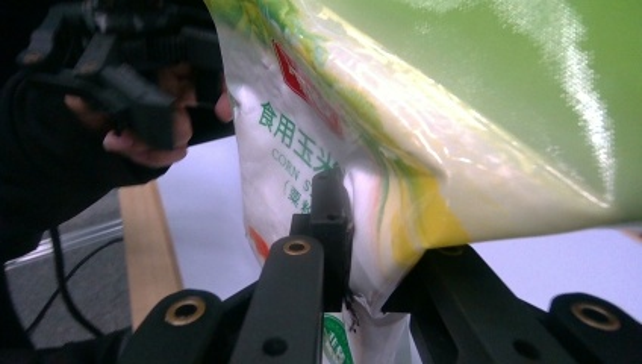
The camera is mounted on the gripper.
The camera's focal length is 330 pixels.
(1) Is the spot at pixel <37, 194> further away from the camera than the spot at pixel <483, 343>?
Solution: yes
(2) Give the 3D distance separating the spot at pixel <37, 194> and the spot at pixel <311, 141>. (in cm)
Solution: 32.7 cm
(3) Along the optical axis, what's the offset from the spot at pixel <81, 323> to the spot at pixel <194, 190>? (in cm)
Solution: -50.3 cm
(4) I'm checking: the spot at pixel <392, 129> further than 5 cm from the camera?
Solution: yes
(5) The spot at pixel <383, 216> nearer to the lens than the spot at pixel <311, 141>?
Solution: yes
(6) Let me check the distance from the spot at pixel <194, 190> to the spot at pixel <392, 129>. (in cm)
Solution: 47.8 cm
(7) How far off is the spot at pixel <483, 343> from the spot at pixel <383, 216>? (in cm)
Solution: 2.9 cm
